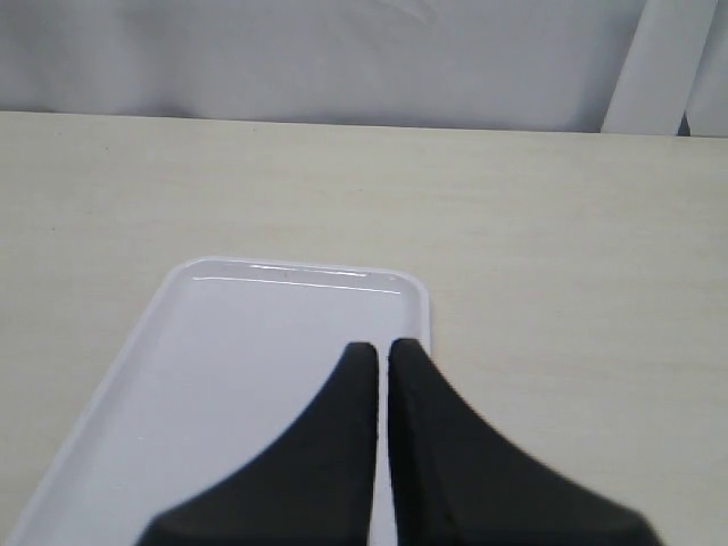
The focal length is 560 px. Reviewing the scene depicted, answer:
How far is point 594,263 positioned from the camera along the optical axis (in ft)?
1.551

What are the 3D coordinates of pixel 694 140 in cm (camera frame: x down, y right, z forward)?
(-13.8, 41.2, 70.4)

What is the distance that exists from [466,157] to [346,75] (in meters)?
0.190

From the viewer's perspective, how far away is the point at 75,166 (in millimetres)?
601

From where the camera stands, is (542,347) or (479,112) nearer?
(542,347)

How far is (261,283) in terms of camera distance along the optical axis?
439 millimetres

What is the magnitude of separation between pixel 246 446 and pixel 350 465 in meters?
0.271

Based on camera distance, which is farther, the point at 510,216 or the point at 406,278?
the point at 510,216

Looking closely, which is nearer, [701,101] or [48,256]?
[48,256]

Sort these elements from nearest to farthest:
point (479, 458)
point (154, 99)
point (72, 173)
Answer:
point (479, 458)
point (72, 173)
point (154, 99)

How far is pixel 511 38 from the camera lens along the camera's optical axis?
2.199 feet

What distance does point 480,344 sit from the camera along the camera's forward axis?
0.387 metres

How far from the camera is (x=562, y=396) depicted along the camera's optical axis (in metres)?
0.353

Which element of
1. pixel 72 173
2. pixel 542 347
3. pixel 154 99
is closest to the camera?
pixel 542 347

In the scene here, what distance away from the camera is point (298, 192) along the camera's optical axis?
22.10 inches

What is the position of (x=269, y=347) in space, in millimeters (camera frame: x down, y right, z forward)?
(65, -64, 382)

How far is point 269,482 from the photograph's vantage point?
65mm

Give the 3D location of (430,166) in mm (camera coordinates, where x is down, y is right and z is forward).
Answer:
(-94, 75, 618)

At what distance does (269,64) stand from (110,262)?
34.4 centimetres

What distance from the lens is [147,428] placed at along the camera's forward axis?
1.077 feet

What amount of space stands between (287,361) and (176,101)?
0.478 m

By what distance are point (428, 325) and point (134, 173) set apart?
0.376 metres

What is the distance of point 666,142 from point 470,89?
24.7cm
